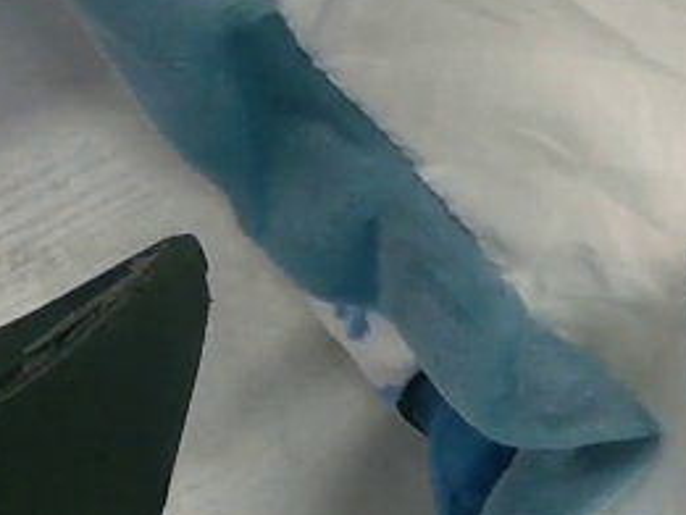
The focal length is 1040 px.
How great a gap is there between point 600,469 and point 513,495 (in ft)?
0.066

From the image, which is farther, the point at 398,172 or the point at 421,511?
the point at 421,511

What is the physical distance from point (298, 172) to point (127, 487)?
11.8 cm

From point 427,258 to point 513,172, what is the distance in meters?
0.030

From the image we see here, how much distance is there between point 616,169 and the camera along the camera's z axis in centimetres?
24.2

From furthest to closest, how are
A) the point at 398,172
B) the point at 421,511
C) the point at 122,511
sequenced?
the point at 421,511, the point at 398,172, the point at 122,511

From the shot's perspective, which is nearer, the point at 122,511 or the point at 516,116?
the point at 122,511

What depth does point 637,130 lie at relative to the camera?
0.803 feet

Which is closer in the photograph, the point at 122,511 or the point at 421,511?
the point at 122,511

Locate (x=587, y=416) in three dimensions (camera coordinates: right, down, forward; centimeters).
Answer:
(5.2, 3.4, 22.1)

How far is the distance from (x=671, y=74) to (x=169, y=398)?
0.162 metres

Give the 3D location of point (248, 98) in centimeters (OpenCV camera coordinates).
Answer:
(-2.0, -3.5, 22.9)

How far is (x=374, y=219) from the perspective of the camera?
23.1 cm

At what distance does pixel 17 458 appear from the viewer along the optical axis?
0.324 ft

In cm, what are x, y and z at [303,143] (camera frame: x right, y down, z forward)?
(-0.8, -2.6, 23.3)

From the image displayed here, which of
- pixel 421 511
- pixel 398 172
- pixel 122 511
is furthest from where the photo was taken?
pixel 421 511

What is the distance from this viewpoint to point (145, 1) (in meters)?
0.213

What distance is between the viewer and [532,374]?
222 mm

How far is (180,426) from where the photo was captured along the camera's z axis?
14.3 cm

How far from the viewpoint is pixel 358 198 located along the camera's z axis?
23.0cm

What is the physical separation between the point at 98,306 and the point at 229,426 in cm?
17.5

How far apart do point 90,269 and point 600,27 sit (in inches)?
5.39

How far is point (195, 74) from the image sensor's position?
221 millimetres
